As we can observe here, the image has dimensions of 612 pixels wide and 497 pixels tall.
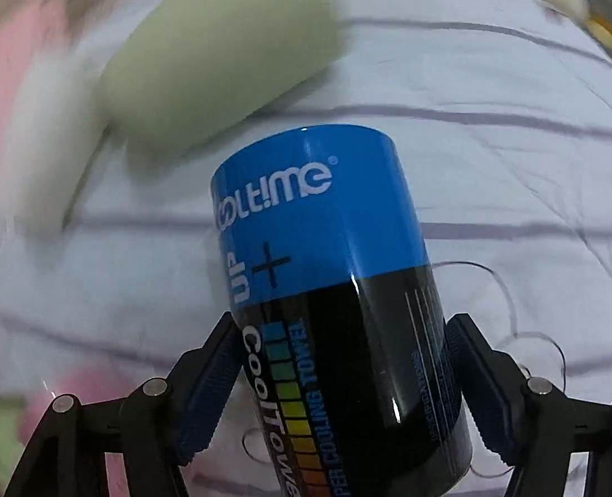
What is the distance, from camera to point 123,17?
210 millimetres

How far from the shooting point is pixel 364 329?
80 millimetres

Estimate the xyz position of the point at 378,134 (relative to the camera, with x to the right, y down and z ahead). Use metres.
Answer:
(0.021, -0.033, 0.094)

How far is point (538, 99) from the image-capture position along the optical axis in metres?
0.147

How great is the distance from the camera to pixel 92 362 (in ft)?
0.507

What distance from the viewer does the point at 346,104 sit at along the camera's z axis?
161 mm

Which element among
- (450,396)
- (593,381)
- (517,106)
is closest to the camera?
(450,396)

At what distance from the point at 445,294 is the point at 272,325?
0.085 meters

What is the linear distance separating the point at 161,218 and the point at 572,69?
0.260 m

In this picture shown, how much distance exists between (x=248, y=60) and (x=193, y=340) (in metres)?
0.124

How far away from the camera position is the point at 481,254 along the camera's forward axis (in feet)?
0.452

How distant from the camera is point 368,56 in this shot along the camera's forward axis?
16.5 cm

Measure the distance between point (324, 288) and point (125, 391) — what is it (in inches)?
5.33

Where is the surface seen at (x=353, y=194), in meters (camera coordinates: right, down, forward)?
(0.012, -0.014, 0.086)

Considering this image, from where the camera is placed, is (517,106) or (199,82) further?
(517,106)

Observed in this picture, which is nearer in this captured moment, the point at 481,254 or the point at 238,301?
the point at 238,301

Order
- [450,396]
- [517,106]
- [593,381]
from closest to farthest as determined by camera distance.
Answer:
[450,396], [593,381], [517,106]

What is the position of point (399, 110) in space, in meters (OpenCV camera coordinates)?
(0.046, -0.068, 0.157)

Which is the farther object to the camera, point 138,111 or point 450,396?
point 138,111

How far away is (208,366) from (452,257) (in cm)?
10.8

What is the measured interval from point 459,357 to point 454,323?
0.44 inches

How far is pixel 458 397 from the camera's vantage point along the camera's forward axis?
0.087 m

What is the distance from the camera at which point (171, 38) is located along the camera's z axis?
113 millimetres
